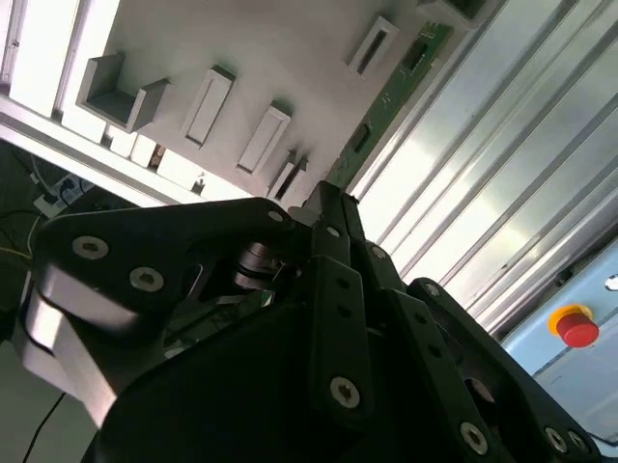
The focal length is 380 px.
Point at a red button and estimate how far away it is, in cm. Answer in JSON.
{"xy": [577, 330], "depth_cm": 31.9}
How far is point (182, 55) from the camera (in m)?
0.27
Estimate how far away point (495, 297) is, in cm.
37.0
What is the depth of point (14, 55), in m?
0.28
